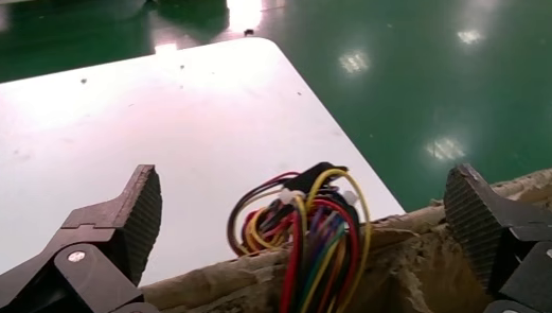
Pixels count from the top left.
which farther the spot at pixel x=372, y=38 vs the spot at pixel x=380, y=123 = spot at pixel x=372, y=38
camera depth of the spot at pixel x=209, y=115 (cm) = 68
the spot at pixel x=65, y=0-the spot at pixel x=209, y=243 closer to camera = spot at pixel x=209, y=243
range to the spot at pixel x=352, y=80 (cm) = 205
